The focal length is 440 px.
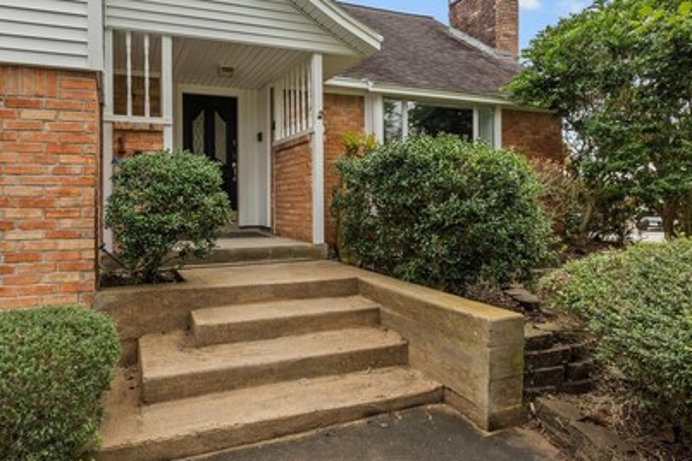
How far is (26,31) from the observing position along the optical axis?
3089 millimetres

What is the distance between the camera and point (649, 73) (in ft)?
26.2

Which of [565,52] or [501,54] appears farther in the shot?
[501,54]

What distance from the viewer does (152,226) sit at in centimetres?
347

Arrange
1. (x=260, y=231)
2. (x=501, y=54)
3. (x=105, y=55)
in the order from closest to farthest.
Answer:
(x=105, y=55)
(x=260, y=231)
(x=501, y=54)

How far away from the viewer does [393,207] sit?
4.71 meters

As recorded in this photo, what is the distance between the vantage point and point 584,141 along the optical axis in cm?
873

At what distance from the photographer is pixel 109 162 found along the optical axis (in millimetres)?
4334

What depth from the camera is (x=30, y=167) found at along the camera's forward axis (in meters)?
3.20

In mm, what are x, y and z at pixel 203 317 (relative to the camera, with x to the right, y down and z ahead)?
(-1218, 722, 3629)

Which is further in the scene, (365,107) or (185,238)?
(365,107)

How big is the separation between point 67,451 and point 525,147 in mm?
9170

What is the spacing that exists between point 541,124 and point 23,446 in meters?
9.80

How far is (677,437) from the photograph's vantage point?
3025 millimetres

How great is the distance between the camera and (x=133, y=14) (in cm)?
437

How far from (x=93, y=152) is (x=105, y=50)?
1518 mm

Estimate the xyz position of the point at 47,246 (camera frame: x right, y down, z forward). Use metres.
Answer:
(-2.48, 0.14, 3.31)

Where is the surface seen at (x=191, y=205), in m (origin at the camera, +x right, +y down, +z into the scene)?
(-1.34, -0.22, 3.62)

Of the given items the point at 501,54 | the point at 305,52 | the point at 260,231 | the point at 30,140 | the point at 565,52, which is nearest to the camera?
the point at 30,140

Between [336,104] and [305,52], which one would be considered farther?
[336,104]

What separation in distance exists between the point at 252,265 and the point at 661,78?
7448mm

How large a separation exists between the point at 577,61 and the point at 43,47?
845 cm

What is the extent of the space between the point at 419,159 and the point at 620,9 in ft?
21.3
